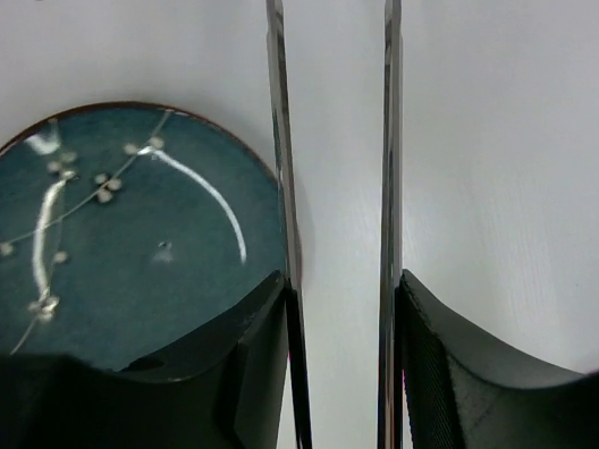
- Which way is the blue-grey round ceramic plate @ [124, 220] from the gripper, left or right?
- left
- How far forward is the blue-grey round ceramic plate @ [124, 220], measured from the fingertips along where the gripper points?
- around 10.7 cm
